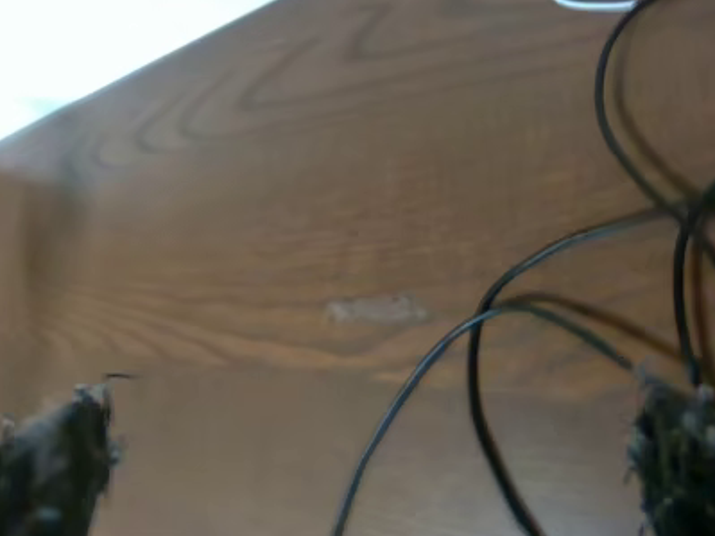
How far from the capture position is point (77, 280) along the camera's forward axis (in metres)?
0.687

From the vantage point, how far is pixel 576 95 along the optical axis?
0.331 meters

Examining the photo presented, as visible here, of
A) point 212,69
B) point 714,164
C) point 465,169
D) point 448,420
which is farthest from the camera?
point 212,69

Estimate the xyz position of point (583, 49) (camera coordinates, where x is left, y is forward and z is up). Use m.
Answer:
(-0.132, 0.334, 0.128)

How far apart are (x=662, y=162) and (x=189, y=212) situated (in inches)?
16.52

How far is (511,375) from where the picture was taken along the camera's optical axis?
31.7 centimetres

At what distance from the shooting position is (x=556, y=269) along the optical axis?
31.5 centimetres

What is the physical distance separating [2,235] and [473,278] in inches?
32.94

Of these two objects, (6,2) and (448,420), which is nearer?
(448,420)

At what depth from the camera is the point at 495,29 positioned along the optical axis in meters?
0.379

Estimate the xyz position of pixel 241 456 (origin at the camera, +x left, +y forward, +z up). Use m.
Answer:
(0.087, 0.437, -0.140)

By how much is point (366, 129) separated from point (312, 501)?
263 millimetres

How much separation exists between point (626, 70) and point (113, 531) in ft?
1.766

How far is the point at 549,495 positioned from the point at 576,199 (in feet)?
0.504

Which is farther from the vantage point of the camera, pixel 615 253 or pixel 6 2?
pixel 6 2

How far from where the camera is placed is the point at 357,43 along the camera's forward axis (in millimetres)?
464

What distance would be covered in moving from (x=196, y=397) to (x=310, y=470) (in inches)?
5.69

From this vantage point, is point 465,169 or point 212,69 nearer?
point 465,169

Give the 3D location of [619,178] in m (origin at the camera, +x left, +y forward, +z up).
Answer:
(-0.137, 0.304, 0.047)

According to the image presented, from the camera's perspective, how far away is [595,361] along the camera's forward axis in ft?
0.954

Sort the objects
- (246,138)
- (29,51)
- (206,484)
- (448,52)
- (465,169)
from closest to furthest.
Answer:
1. (465,169)
2. (448,52)
3. (206,484)
4. (246,138)
5. (29,51)

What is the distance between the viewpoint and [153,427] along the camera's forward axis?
51.8 cm

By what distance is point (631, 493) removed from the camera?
10.53 inches
